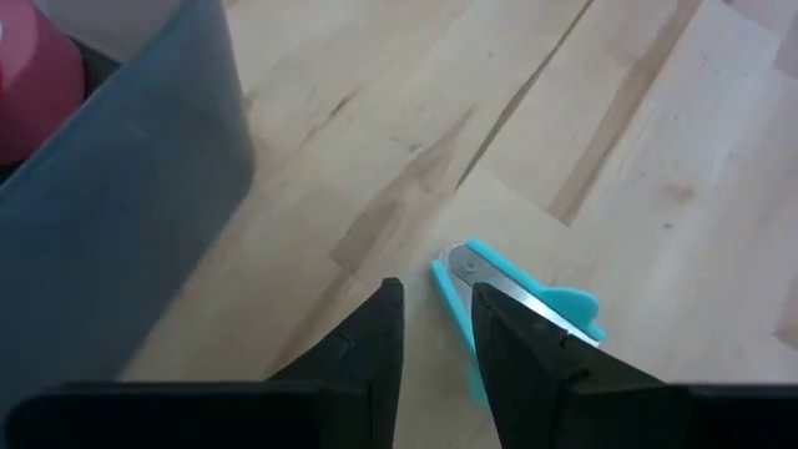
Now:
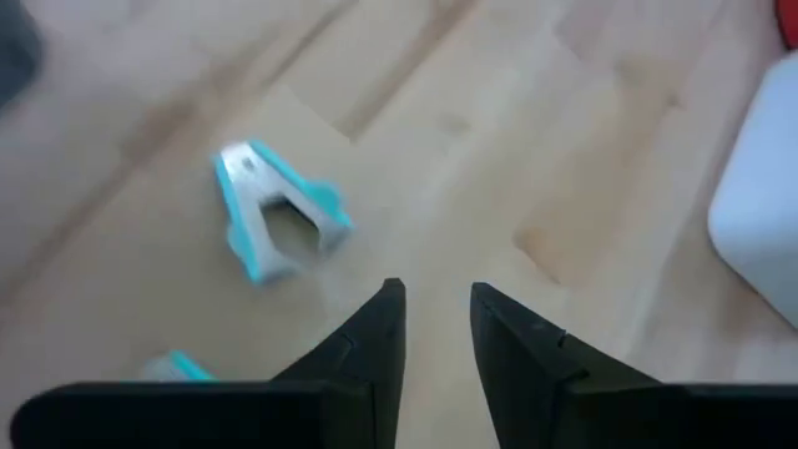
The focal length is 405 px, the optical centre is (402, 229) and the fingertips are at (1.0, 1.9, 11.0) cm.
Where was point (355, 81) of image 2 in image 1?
[561, 156]
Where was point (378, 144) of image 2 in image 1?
[594, 225]
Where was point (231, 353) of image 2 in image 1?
out of view
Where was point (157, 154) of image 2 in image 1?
[368, 258]
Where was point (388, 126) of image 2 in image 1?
[602, 203]
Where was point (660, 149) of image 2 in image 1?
out of view
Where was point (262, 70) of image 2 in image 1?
[463, 157]
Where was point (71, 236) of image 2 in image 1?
[302, 345]
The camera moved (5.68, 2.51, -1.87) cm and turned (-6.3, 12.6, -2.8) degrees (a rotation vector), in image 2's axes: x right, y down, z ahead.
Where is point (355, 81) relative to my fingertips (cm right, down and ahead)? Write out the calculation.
Same point in image 1: (561, 156)
Lens distortion: small
Without the rotation = (561, 156) rotated by (6.3, -12.6, 2.8) degrees = (472, 120)
Parallax in x = 472 - 355 = 117 px
Pixels from centre = 472 - 402 = 70 px
Depth = (focal length × move right - pixels from centre × move ahead) / parallax = (405 × 5.68 - 70 × (-1.87)) / 117 = (2300.4 - (-130.9)) / 117 = 2431.3 / 117 = 20.8 cm
Right of the camera = (x - centre x) × depth / focal length = (355 - 402) × 20.8 / 405 = -2.4 cm
Down from the camera = (y - centre y) × depth / focal length = (81 - 229) × 20.8 / 405 = -7.6 cm
Offset = (right, down, depth) - fingertips = (-2.4, -7.6, 20.8) - (1.0, 1.9, 11.0) = (-3.4, -9.5, 9.8) cm
Between the fingers? no
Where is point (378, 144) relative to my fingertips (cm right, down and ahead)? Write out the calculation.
Same point in image 1: (594, 225)
Lens distortion: small
Without the rotation = (594, 225) rotated by (6.3, -12.6, 2.8) degrees = (495, 189)
Parallax in x = 495 - 378 = 117 px
Pixels from centre = 495 - 402 = 93 px
Depth = (focal length × move right - pixels from centre × move ahead) / parallax = (405 × 5.68 - 93 × (-1.87)) / 117 = (2300.4 - (-173.91)) / 117 = 2474.31 / 117 = 21.1 cm
Right of the camera = (x - centre x) × depth / focal length = (378 - 402) × 21.1 / 405 = -1.3 cm
Down from the camera = (y - centre y) × depth / focal length = (144 - 229) × 21.1 / 405 = -4.4 cm
Offset = (right, down, depth) - fingertips = (-1.3, -4.4, 21.1) - (1.0, 1.9, 11.0) = (-2.3, -6.3, 10.1) cm
Between the fingers? no
